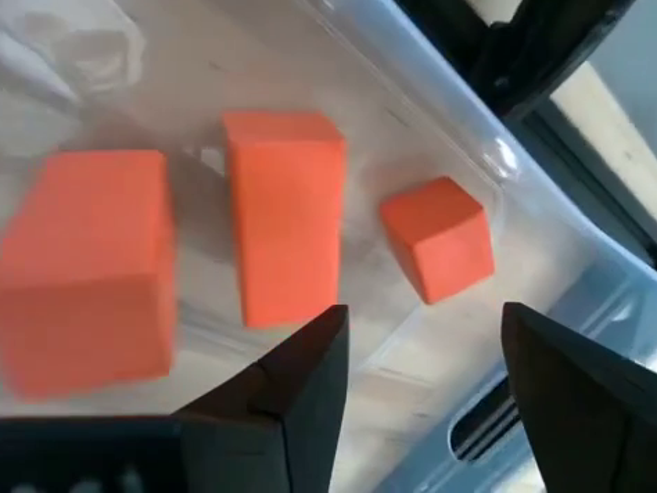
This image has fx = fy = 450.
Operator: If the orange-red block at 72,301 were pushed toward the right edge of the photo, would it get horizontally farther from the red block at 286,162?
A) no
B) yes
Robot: A) no
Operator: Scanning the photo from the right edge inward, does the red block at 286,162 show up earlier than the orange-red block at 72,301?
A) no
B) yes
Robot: B) yes
